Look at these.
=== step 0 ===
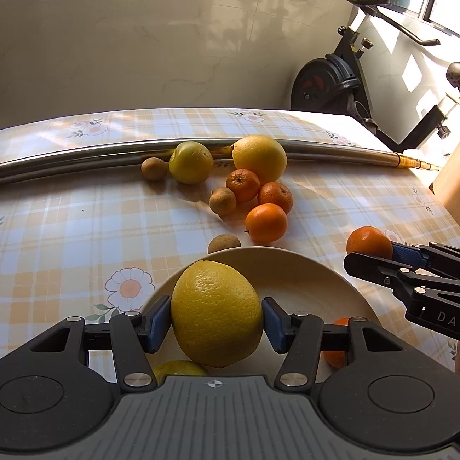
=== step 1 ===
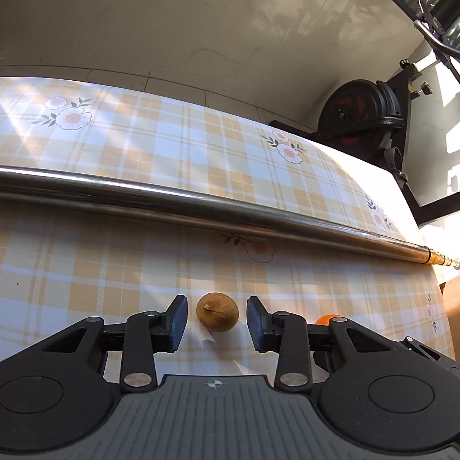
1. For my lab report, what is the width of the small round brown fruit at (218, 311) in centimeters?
2.9 cm
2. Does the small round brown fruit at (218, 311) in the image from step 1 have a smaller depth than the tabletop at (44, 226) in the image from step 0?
yes
